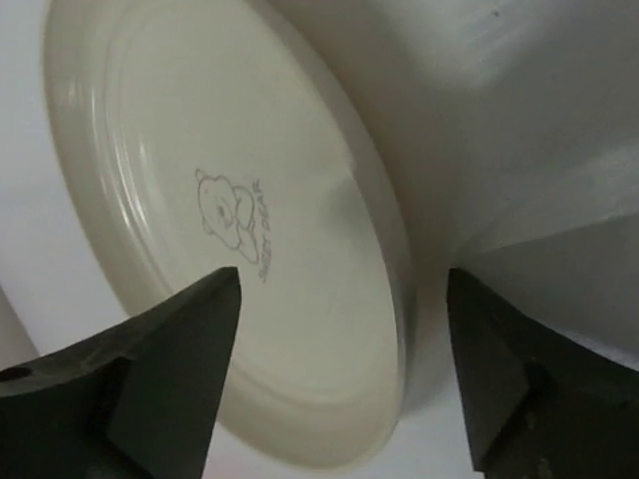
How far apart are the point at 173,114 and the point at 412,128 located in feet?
0.378

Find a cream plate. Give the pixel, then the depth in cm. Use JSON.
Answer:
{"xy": [218, 204], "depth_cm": 21.8}

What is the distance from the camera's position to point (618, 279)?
0.371 feet

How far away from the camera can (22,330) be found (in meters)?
0.706

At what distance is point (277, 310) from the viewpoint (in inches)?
8.64

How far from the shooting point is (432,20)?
0.119m

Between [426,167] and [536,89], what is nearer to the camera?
[536,89]

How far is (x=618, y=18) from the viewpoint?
0.092m

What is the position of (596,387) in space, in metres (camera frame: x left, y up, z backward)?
(-0.036, -0.019, -0.066)

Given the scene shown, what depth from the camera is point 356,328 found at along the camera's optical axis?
0.613ft

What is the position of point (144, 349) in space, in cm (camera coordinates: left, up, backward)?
(2.9, -1.8, -9.1)

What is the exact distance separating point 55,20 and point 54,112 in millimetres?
45

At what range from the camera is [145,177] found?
0.254 m

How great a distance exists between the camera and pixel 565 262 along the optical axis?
121 millimetres

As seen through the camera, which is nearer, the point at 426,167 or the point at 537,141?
the point at 537,141

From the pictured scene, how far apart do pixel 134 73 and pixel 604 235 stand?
19.0 cm

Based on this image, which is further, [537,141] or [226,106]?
[226,106]

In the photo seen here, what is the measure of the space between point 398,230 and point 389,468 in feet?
0.402
